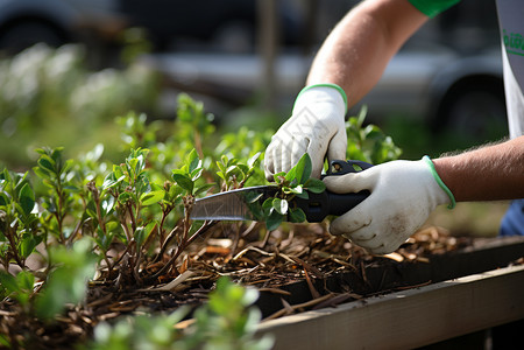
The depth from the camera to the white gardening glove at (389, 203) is 124 cm.
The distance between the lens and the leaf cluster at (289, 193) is 120 cm.
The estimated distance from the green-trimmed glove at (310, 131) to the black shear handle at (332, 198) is 14 cm.
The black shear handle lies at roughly 125 cm from the camera.
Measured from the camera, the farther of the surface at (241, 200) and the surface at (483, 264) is the surface at (483, 264).
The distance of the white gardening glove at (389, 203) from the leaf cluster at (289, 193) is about 15 cm.
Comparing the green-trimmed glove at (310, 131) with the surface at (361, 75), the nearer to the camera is the green-trimmed glove at (310, 131).
